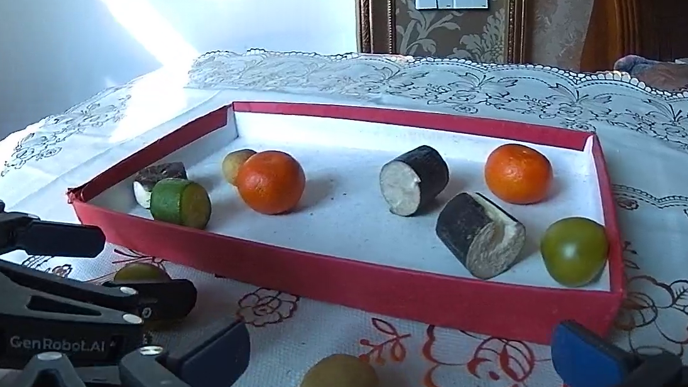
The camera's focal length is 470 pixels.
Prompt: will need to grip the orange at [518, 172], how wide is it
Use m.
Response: The orange at [518, 172]: about 0.043m.

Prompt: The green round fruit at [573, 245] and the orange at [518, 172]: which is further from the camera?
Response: The orange, I'd say.

